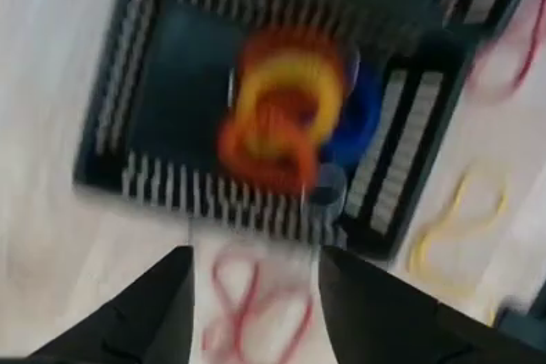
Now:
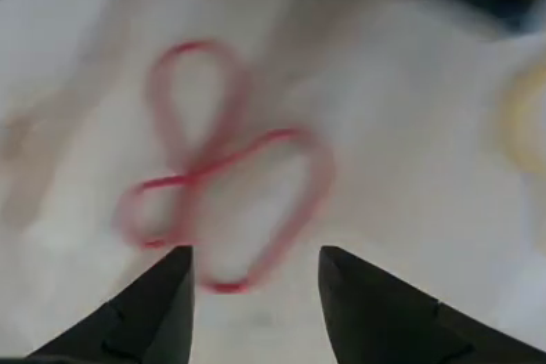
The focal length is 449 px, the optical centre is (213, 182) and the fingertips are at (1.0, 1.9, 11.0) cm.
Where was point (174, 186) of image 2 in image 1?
[228, 324]
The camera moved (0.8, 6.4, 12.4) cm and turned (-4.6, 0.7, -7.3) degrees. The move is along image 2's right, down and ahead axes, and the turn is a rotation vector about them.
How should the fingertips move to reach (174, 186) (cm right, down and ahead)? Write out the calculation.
In image 1: (228, 324)
Lens distortion: small
Corrected for the turn = (228, 324) rotated by (4.6, -0.7, 7.3) degrees = (207, 286)
Disparity in y = 286 - 186 = 100 px
Pixels from centre = 286 - 182 = 104 px
Depth = (focal length * move down - pixels from centre * move ahead) / disparity = (449 * 6.4 - 104 * 12.4) / 100 = (2873.6 - 1289.6) / 100 = 1584 / 100 = 15.8 cm
Right of the camera = (x - centre x) * depth / focal length = (174 - 213) * 15.8 / 449 = -1.4 cm
Down from the camera = (y - centre y) * depth / focal length = (186 - 182) * 15.8 / 449 = 0.1 cm
From the fingertips = (right, down, depth) - fingertips = (-1.4, 0.1, 15.8) - (1.0, 1.9, 11.0) = (-2.4, -1.8, 4.8) cm
Between the fingers? no
